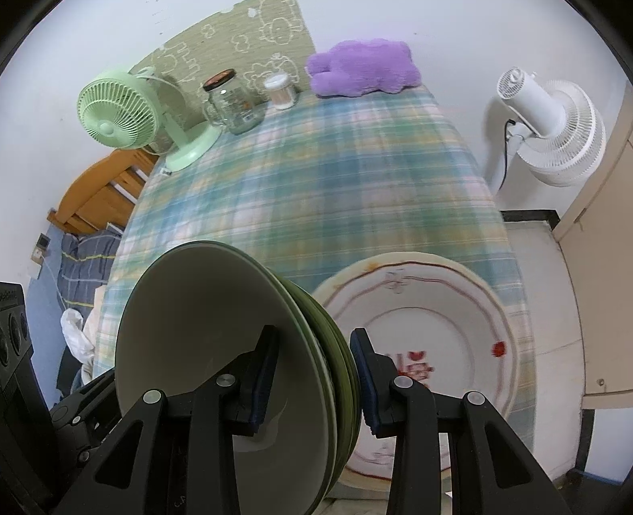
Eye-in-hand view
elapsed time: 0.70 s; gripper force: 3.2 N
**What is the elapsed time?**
0.70 s

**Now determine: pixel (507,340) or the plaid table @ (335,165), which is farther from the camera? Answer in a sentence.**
Between pixel (507,340) and the plaid table @ (335,165), the object deeper in the scene is the plaid table @ (335,165).

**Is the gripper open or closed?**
It is open.

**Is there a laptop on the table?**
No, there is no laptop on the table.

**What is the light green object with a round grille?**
It is a small electric fan.

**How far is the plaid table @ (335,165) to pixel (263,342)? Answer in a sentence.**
A string stretched from the plaid table @ (335,165) to pixel (263,342) would measure 12.0 in.

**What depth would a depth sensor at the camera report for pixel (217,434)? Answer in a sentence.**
Pixel (217,434) is at a depth of 2.0 in.

